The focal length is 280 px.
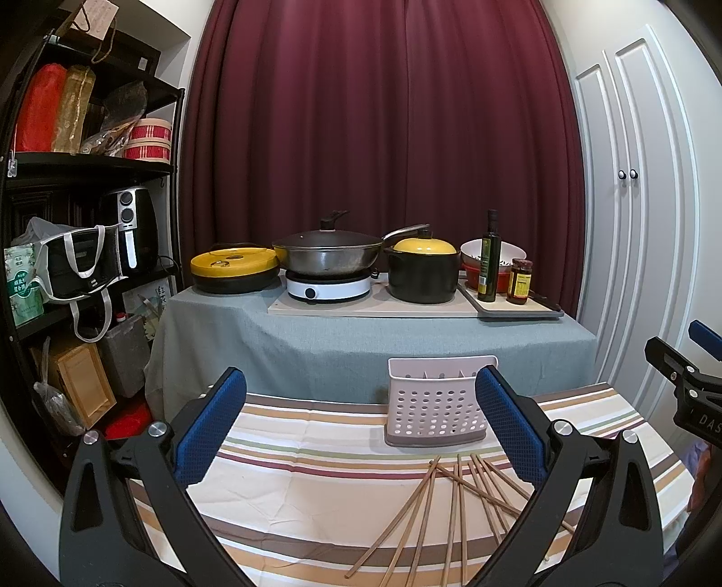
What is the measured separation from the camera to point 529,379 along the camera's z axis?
61.7 cm

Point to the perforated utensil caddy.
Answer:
(438, 407)

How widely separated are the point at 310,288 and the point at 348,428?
37.8 cm

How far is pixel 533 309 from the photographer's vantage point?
68.3 centimetres

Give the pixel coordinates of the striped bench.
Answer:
(316, 452)

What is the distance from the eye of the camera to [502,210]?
101.2 centimetres

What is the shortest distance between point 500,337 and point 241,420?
0.621 m

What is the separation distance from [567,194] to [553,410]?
32.52 inches

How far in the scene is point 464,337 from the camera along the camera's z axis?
64.6cm

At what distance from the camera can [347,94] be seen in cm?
90.9

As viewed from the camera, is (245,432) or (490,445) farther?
(245,432)

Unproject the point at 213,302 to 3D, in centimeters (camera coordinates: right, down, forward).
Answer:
(-40.1, 3.0, 67.6)

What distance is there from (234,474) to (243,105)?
4.226 ft

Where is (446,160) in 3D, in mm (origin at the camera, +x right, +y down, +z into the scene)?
(335, -518, 981)

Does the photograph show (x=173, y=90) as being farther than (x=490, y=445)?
Yes

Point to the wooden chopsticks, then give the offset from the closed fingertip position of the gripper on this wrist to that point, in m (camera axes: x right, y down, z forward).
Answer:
[456, 506], offset (0.133, 0.266, 0.156)

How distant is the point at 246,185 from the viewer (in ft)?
3.465

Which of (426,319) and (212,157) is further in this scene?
(212,157)

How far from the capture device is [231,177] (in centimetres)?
102.1

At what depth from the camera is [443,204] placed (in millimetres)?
1040
